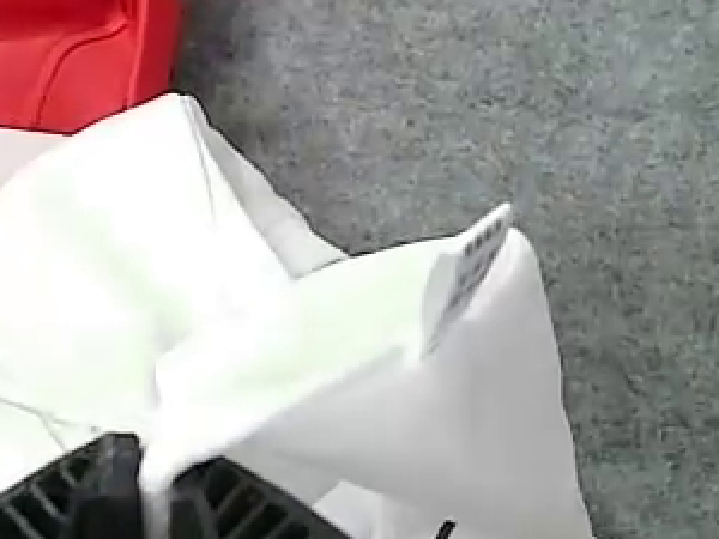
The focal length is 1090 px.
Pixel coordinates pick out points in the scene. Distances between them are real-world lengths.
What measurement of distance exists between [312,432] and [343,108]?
0.584 ft

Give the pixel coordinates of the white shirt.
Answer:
(250, 324)

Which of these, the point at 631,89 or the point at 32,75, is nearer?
the point at 32,75

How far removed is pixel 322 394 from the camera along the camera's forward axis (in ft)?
0.48

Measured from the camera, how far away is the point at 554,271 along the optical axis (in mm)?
300

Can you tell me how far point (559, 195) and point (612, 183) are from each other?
0.01m

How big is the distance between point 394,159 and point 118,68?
0.08 metres

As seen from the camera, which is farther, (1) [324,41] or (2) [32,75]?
(1) [324,41]

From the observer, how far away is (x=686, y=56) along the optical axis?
31.9 centimetres

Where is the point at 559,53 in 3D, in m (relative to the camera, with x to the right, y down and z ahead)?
(0.055, -0.060, 0.318)

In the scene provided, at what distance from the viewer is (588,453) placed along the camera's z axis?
0.945ft

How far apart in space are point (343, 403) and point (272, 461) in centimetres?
1.3

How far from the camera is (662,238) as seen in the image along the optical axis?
304 millimetres

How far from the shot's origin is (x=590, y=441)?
0.948ft

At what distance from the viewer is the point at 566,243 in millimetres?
302

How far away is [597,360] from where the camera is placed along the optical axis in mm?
294

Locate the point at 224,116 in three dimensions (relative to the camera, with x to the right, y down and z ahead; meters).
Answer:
(-0.038, -0.044, 0.309)
